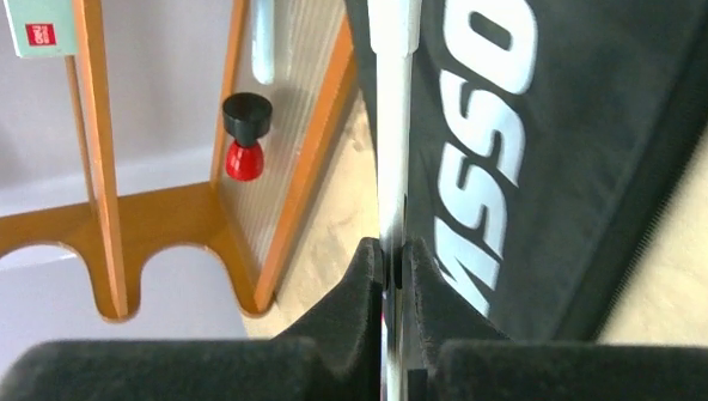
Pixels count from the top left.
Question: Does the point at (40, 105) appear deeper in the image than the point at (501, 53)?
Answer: Yes

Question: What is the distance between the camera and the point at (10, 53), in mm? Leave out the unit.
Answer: 447

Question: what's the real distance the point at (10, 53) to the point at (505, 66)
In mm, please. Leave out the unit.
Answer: 417

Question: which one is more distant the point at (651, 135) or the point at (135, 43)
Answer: point at (135, 43)

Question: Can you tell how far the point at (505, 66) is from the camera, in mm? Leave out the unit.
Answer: 224

